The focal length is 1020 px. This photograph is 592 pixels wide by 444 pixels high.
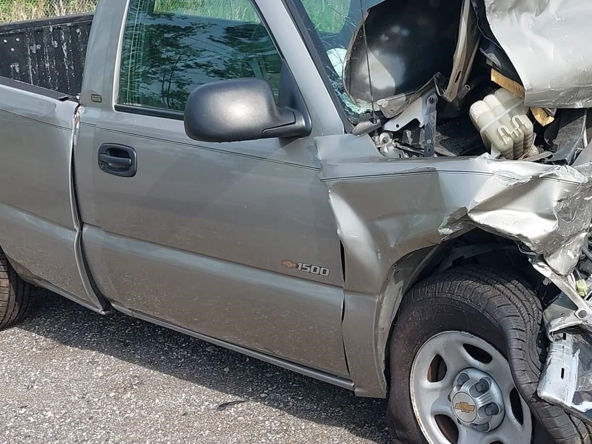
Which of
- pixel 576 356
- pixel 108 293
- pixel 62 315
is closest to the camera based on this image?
pixel 576 356

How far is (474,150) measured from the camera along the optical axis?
3.55 m

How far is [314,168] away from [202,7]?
1044 mm

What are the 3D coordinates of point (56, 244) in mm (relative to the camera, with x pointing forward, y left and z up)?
(4915, 1098, -98)

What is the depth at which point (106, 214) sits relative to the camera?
15.0 feet

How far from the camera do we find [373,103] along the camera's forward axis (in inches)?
143

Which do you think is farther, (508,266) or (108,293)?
(108,293)

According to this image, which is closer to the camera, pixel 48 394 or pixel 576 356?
pixel 576 356

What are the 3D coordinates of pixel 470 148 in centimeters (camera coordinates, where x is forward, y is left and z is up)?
(356, -61, 26)

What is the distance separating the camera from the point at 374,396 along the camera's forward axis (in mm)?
3797

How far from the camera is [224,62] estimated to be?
4.11m

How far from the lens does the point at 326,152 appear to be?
3.60m

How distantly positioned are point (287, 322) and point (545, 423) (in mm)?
1140

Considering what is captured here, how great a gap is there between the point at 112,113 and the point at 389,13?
146 cm

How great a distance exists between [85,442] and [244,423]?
25.9 inches

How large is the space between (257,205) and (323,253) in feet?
1.12

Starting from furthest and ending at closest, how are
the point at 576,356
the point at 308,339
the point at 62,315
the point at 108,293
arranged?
the point at 62,315, the point at 108,293, the point at 308,339, the point at 576,356

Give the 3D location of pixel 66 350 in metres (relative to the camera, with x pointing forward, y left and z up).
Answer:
(5.51, 1.17, -0.66)

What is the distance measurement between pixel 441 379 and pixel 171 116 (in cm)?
155

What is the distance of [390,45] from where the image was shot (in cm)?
363

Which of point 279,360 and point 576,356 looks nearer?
point 576,356

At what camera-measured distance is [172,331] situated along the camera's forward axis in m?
5.27

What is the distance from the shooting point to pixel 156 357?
5.27 m
